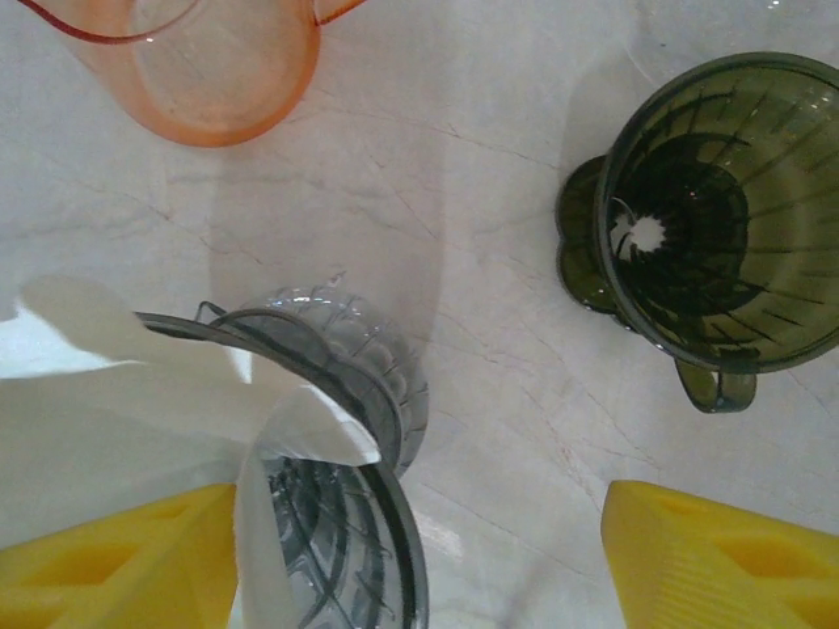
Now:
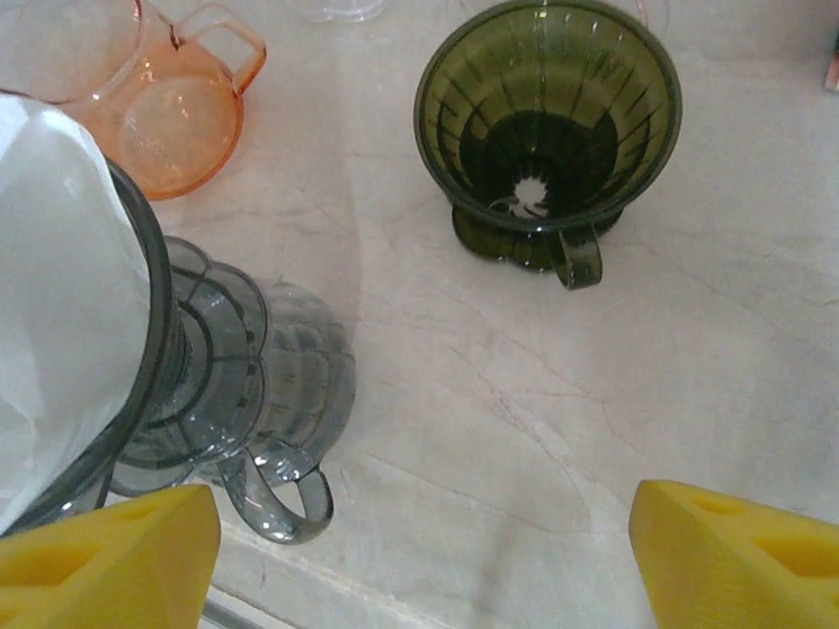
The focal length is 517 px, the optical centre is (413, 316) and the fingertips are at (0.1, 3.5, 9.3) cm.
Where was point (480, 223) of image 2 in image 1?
[600, 274]
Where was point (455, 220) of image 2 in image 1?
[563, 254]
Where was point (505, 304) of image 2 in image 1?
[590, 355]
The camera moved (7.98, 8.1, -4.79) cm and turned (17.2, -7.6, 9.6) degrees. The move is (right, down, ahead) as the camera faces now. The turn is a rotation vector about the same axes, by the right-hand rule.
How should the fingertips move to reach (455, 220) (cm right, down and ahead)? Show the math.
Same point in image 1: (563, 254)
Lens distortion: small
With the camera's turn undone = (563, 254) rotated by (-17.2, 7.6, -9.6) degrees = (641, 379)
Parallax in x = 641 - 455 = 186 px
Pixels from centre = 641 - 413 = 228 px
Depth = (focal length · move right - pixels from centre · move ahead) / parallax = (517 · 7.98 - 228 · (-4.79)) / 186 = (4125.66 - (-1092.12)) / 186 = 5217.78 / 186 = 28.1 cm
Right of the camera = (x - centre x) · depth / focal length = (455 - 413) · 28.1 / 517 = 2.3 cm
Down from the camera = (y - centre y) · depth / focal length = (220 - 316) · 28.1 / 517 = -5.2 cm
Offset = (right, down, depth) - fingertips = (2.3, -5.2, 28.1) - (0.1, 3.5, 9.3) = (2.2, -8.7, 18.8) cm
Would the fingertips close on that exact spot? no
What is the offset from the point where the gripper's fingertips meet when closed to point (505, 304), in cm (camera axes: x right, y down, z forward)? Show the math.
Same point in image 1: (590, 355)
Lens distortion: small
With the camera's turn undone = (590, 355) rotated by (-17.2, 7.6, -9.6) degrees = (704, 485)
Parallax in x = 704 - 505 = 199 px
Pixels from centre = 704 - 413 = 291 px
Depth = (focal length · move right - pixels from centre · move ahead) / parallax = (517 · 7.98 - 291 · (-4.79)) / 199 = (4125.66 - (-1393.89)) / 199 = 5519.55 / 199 = 27.7 cm
Right of the camera = (x - centre x) · depth / focal length = (505 - 413) · 27.7 / 517 = 4.9 cm
Down from the camera = (y - centre y) · depth / focal length = (304 - 316) · 27.7 / 517 = -0.6 cm
Offset = (right, down, depth) - fingertips = (4.9, -0.6, 27.7) - (0.1, 3.5, 9.3) = (4.8, -4.1, 18.4) cm
Would the fingertips close on that exact spot? no
